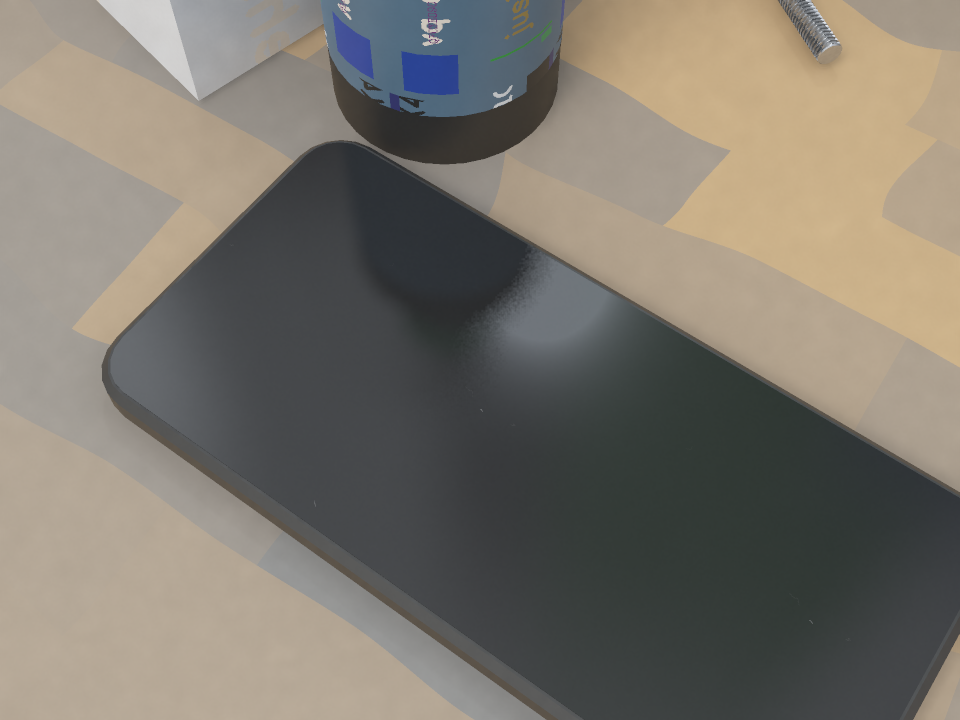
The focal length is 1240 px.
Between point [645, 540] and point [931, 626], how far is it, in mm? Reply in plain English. The estimated distance from point [645, 540] to point [931, 626] is 48 mm.
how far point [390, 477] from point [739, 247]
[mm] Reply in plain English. Straight-line distance, point [390, 477] to point [739, 247]: 87 mm.
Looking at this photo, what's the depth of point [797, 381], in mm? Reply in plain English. In camera coordinates, point [797, 381] has a depth of 234 mm.
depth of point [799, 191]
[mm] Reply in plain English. From where the picture was taken, point [799, 191] is about 256 mm away.
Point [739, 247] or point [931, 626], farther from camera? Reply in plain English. Of point [739, 247] and point [931, 626], the one with the larger depth is point [739, 247].
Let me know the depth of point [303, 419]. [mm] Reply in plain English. Point [303, 419] appears at a camera distance of 220 mm.
